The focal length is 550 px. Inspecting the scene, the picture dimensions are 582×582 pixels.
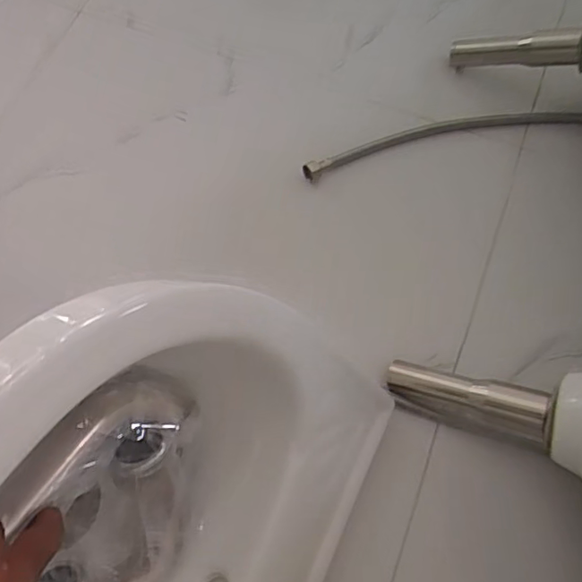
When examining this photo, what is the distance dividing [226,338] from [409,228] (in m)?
0.373

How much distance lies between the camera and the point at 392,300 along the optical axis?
24.44 inches

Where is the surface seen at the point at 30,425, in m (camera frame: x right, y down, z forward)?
(-0.120, 0.062, 0.252)

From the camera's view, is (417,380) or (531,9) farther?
(531,9)

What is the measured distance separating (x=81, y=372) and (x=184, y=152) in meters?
0.501

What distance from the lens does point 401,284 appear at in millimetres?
628

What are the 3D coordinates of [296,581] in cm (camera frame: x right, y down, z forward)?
(0.5, 23.9, 45.6)

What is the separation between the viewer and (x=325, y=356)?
1.359 ft

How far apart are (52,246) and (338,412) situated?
0.406 m

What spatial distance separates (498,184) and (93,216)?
48.6 cm

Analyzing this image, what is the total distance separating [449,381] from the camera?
52.4 cm

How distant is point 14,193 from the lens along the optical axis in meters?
0.637

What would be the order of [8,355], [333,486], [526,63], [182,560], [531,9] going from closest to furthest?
[8,355], [182,560], [333,486], [526,63], [531,9]

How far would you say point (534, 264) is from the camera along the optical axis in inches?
24.94

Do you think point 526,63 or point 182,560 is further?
point 526,63

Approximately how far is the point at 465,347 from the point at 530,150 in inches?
10.39

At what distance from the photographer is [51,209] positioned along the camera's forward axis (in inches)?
25.69

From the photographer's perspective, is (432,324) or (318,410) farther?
(432,324)

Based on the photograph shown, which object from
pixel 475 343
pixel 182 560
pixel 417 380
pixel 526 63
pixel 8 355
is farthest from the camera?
pixel 526 63

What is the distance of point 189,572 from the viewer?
1.391 feet

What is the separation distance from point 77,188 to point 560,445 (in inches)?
22.79

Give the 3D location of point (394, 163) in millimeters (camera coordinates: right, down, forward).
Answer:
(122, -151, 655)

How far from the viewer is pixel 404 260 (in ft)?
2.095
